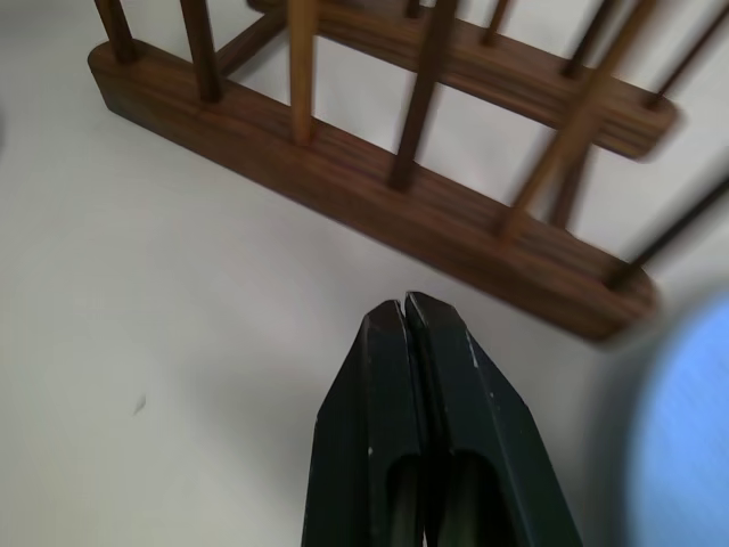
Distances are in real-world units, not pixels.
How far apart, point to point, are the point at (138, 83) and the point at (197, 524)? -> approximately 15.0 cm
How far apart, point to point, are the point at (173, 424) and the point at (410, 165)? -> approximately 10.4 cm
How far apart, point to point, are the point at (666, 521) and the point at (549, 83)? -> approximately 17.1 cm
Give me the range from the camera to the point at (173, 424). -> approximately 12.4 cm
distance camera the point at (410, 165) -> approximately 14.4 cm
